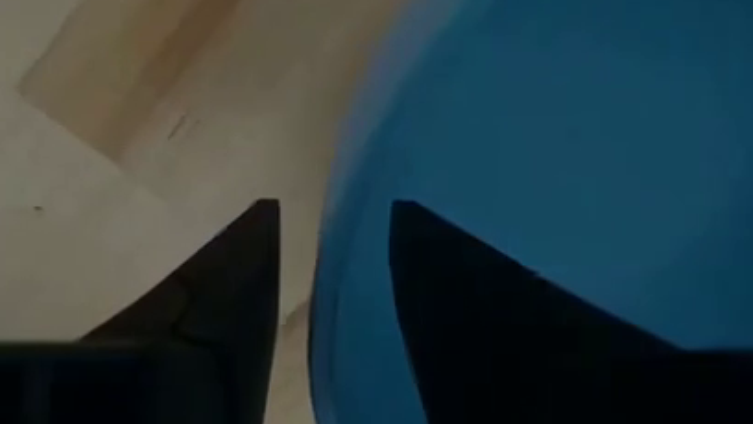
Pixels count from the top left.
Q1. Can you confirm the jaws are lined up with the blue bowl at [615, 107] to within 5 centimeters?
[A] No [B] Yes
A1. A

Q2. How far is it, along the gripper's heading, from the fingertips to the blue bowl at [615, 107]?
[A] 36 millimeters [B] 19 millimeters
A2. A

